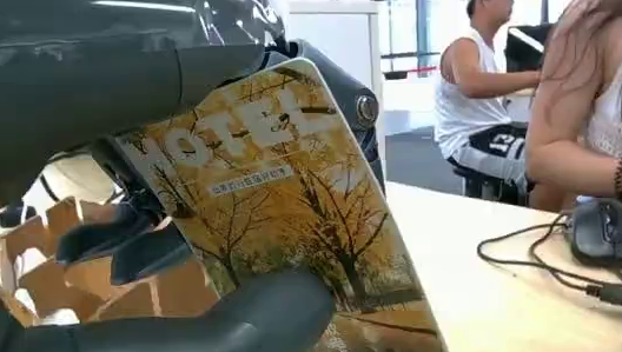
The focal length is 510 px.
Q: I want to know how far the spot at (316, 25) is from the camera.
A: 24.7 inches.
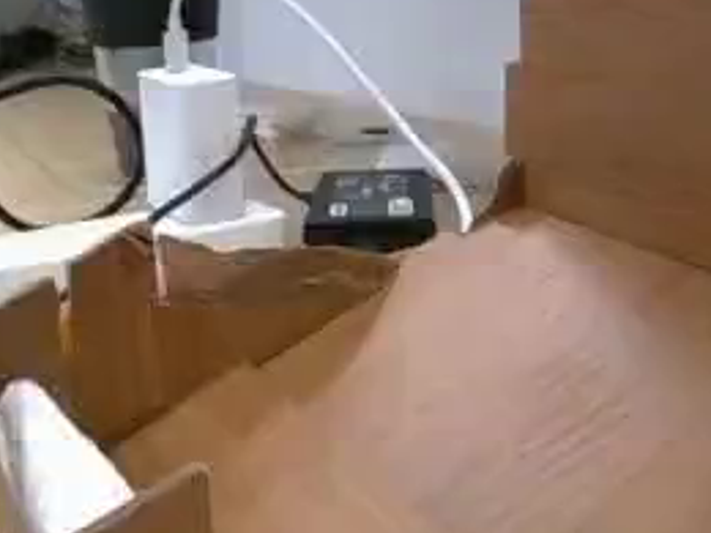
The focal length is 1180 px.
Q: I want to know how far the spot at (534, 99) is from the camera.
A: 11.4 inches.
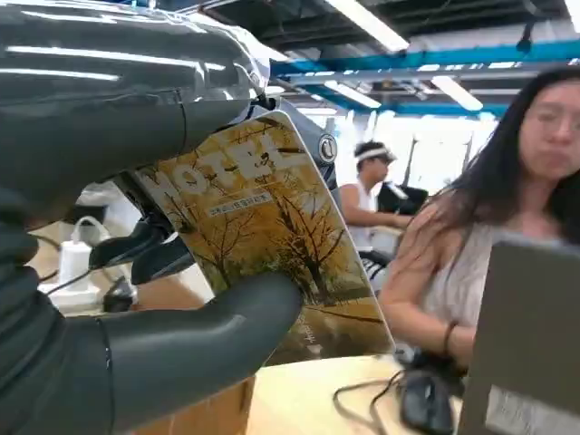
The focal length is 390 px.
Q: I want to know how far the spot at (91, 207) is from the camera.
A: 29.3 inches.
